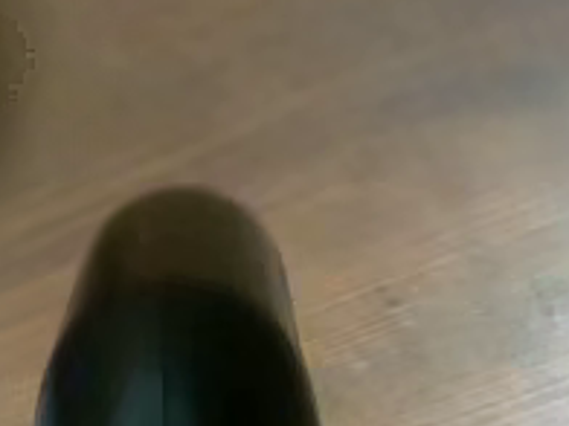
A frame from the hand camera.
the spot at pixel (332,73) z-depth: 0.238 m
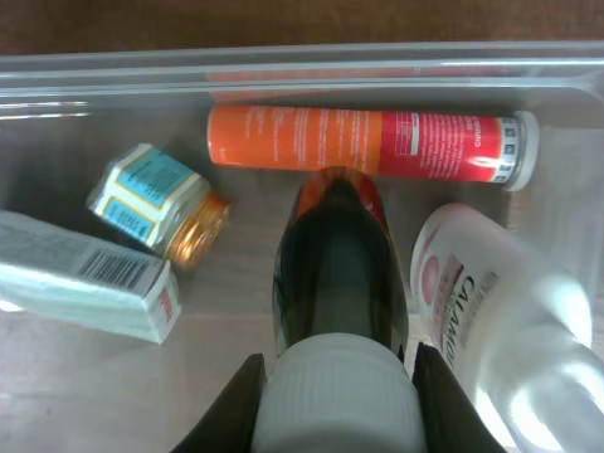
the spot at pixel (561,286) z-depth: 0.112 m
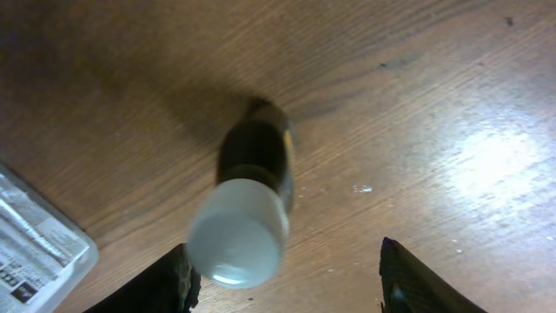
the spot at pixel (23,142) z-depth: 0.201 m
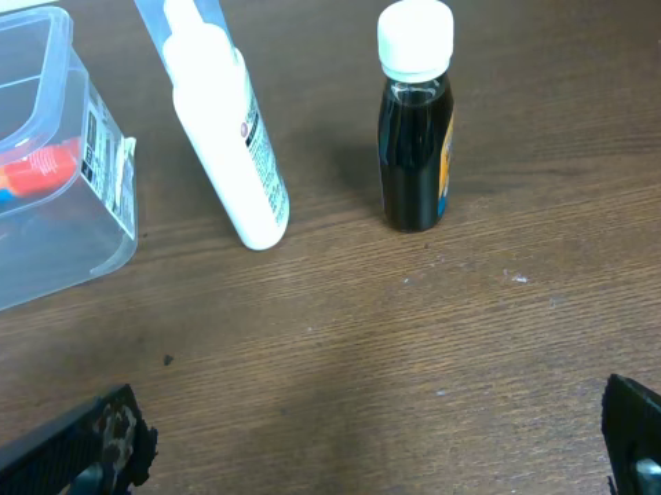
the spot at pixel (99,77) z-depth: 0.403 m
